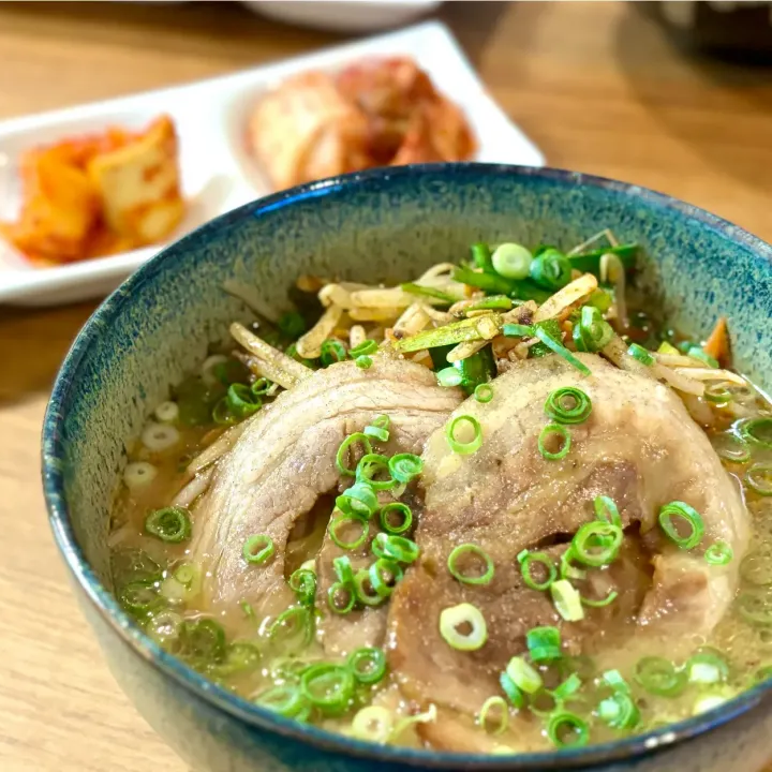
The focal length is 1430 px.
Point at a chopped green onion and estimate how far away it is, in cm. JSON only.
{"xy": [453, 333], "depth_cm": 29.3}
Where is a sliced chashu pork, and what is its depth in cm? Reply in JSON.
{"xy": [546, 519], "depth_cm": 26.6}
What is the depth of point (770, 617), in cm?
26.6
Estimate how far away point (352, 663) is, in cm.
25.8
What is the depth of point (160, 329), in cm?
30.5
